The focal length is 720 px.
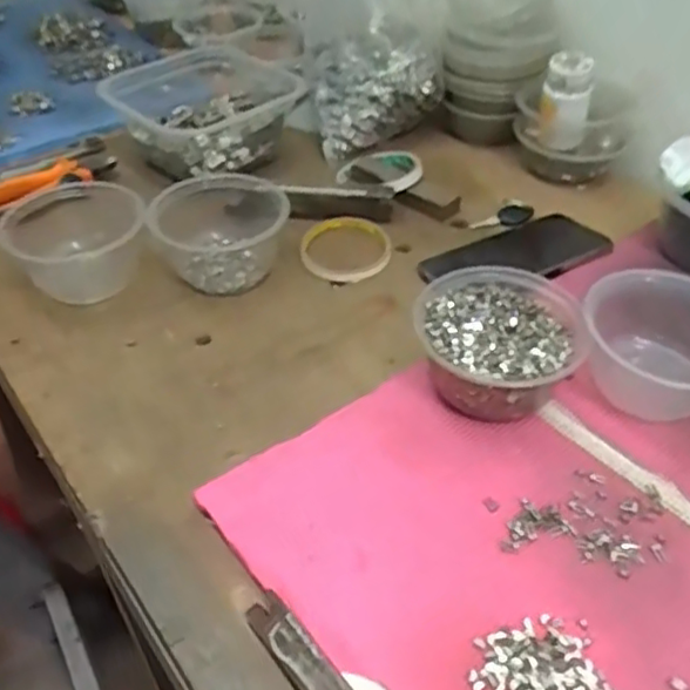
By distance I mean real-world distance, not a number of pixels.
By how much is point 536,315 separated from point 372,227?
21.8 cm

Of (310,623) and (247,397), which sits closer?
(310,623)

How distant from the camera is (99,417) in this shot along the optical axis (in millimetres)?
510

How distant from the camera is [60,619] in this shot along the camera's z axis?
974 mm

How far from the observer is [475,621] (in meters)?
0.390

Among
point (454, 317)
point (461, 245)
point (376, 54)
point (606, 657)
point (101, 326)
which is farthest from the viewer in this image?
point (376, 54)

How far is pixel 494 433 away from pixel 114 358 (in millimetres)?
296

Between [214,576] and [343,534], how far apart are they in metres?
0.080

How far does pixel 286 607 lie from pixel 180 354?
0.764 feet

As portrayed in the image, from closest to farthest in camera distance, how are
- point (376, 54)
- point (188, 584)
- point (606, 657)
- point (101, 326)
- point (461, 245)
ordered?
1. point (606, 657)
2. point (188, 584)
3. point (101, 326)
4. point (461, 245)
5. point (376, 54)

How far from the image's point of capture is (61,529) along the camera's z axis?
3.965 feet

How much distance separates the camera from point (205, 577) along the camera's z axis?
427 mm

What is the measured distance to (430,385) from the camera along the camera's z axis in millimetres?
518

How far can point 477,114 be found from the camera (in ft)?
2.548

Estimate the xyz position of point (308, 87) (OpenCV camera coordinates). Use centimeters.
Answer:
(-4.1, -28.6, 80.3)

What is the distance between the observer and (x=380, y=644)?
1.253 ft

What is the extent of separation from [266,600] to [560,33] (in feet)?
2.066

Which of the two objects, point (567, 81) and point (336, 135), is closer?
point (567, 81)

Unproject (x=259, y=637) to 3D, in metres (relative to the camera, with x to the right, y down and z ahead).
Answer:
(-0.046, 0.158, 0.389)

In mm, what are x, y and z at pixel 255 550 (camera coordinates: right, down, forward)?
(-53, 121, 423)

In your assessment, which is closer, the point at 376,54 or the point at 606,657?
the point at 606,657

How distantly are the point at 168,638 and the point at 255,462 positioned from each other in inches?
4.69

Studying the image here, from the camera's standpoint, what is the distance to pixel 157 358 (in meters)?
0.560
